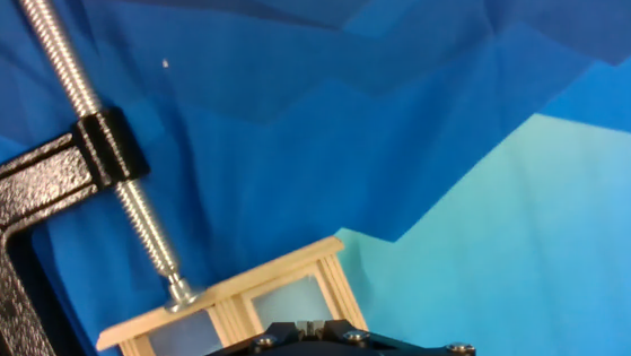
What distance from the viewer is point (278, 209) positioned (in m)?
0.29

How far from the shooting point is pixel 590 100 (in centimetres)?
27.7

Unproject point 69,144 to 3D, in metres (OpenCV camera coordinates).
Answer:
(-0.128, -0.017, 0.266)

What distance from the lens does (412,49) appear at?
0.910ft

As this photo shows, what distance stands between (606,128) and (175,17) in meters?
0.24

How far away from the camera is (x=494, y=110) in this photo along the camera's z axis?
27.9 cm

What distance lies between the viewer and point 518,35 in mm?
275

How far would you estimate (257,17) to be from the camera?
0.28 metres

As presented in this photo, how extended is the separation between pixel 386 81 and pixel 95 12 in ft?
0.53

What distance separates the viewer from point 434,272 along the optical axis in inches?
11.35

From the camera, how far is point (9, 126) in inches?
11.11

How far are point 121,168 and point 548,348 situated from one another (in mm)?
255

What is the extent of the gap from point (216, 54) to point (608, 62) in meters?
0.21

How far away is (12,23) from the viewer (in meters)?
0.28

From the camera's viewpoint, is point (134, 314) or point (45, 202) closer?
point (45, 202)

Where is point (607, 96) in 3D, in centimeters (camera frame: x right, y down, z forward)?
(15.7, -4.4, 27.7)

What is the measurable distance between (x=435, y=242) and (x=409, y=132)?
63 mm

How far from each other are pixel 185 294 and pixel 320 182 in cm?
9.4

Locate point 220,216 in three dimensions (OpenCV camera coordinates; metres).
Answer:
(-0.054, 0.022, 0.288)
